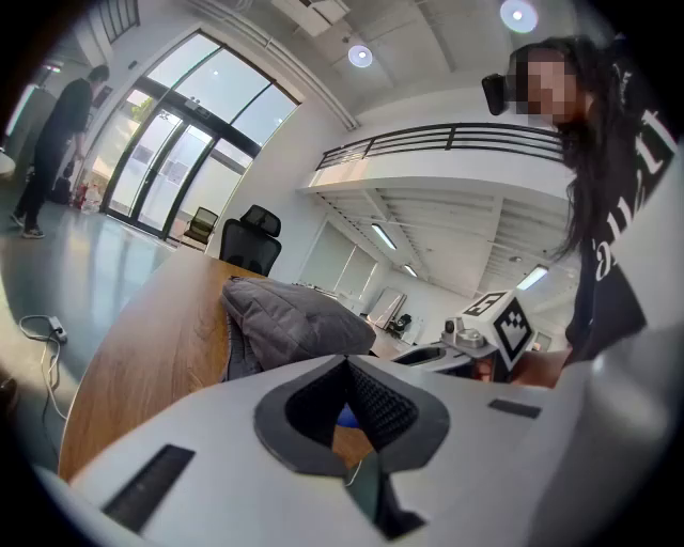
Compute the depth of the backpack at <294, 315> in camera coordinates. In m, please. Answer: I'd say 0.27 m.
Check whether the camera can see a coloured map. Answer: no
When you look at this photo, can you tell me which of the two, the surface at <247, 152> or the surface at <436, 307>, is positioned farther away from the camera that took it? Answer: The surface at <436, 307>, it's more distant.
